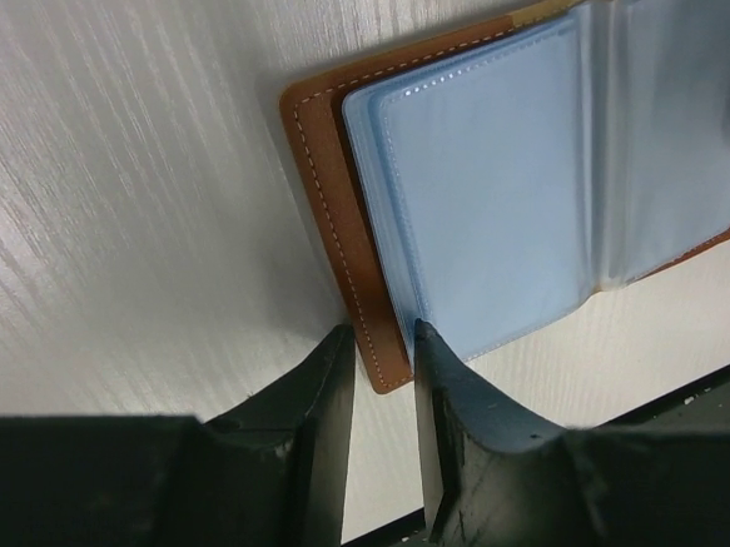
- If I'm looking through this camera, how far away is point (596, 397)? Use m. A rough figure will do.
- Maybe 0.22m.
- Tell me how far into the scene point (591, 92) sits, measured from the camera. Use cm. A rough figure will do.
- 13cm from the camera.
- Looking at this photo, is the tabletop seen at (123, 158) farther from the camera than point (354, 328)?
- Nope
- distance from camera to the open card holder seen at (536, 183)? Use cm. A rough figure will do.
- That's 14cm.
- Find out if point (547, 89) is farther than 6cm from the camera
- Yep
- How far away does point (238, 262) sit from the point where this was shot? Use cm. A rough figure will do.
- About 13cm.
